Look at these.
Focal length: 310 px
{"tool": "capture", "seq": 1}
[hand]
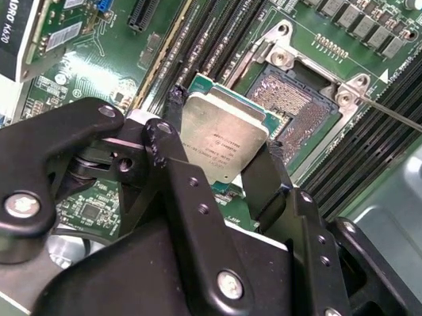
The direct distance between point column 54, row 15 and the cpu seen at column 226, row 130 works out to 84 millimetres.
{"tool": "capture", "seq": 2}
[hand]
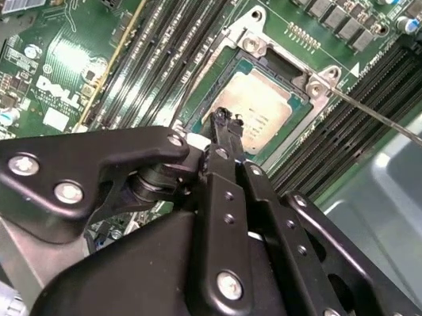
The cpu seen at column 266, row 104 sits 181 millimetres from the camera.
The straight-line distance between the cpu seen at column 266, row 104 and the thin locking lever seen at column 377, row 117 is 59 millimetres.
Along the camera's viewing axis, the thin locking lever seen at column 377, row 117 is 144 millimetres out.
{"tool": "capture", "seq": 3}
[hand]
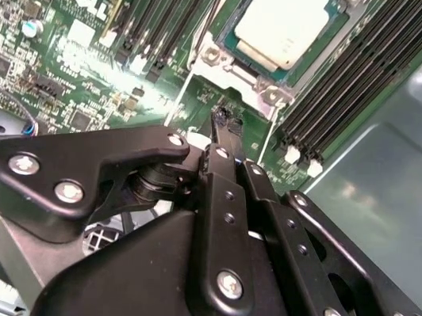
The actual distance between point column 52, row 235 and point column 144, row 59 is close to 131 millimetres.
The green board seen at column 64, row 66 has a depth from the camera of 189 millimetres.
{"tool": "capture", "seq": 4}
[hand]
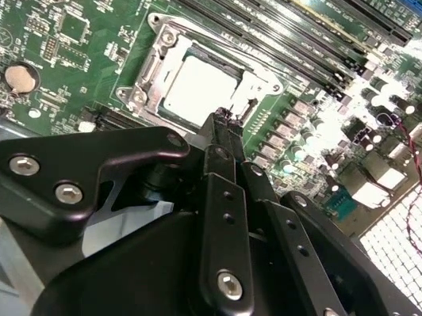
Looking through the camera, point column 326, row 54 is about 210 millimetres away.
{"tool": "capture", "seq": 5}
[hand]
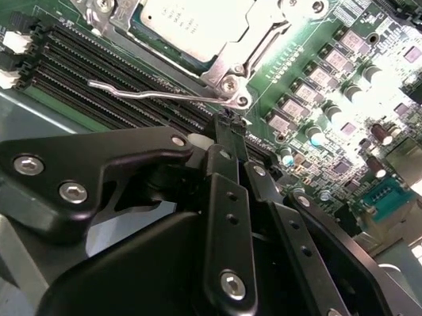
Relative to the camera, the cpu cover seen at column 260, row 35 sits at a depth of 143 millimetres.
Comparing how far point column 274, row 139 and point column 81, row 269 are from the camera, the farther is point column 274, row 139.
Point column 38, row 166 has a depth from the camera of 71 millimetres.
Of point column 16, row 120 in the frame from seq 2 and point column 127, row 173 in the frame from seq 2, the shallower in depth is point column 127, row 173 in the frame from seq 2.
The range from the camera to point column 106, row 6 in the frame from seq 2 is 158 millimetres.
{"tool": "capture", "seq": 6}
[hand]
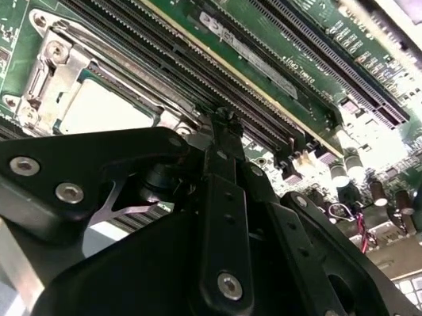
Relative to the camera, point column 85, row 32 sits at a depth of 132 millimetres.
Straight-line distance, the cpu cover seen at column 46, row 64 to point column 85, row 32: 25 millimetres.
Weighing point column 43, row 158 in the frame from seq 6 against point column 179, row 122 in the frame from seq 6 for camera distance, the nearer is point column 43, row 158 in the frame from seq 6.
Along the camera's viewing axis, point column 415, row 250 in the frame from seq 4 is 210 millimetres out.
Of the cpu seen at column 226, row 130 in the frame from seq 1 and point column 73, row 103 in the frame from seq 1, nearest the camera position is point column 73, row 103 in the frame from seq 1.
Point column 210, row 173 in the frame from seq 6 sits 101 millimetres from the camera.
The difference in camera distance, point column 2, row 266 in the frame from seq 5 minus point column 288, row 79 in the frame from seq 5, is -87 millimetres.
